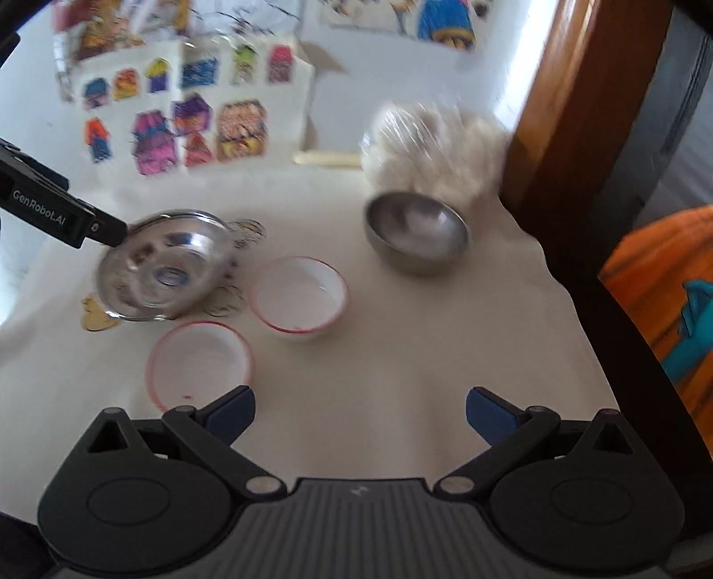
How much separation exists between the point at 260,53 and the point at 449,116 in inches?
10.86

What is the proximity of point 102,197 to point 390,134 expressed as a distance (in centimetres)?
45.6

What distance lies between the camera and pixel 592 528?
35mm

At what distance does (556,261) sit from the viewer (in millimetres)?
688

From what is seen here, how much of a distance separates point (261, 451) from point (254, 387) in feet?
0.184

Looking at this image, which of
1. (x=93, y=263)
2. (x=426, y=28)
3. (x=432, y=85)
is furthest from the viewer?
(x=432, y=85)

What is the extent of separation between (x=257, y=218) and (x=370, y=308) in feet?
0.639

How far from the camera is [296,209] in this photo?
42.1cm

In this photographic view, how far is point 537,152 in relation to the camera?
43.7 cm

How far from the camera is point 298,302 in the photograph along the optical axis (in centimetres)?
31.2

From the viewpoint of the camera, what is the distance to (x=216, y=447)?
0.213 ft

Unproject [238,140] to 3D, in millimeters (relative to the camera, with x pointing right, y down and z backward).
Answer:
(-189, -262, -437)

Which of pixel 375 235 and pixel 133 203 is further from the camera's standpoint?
pixel 133 203

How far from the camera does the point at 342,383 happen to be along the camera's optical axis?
279mm

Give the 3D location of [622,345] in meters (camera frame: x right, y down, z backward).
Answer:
(0.577, 0.081, -0.556)

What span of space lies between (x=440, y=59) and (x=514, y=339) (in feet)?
1.437

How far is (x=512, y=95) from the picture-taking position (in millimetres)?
445

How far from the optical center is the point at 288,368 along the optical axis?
28.0cm

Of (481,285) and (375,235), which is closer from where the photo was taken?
(375,235)

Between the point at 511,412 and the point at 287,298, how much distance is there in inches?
9.84

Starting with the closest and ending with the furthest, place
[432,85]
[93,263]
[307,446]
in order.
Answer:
[307,446]
[93,263]
[432,85]

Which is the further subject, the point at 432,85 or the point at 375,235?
the point at 432,85

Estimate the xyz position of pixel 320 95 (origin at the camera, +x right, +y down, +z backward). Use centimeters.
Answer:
(-6.0, -32.3, -41.9)
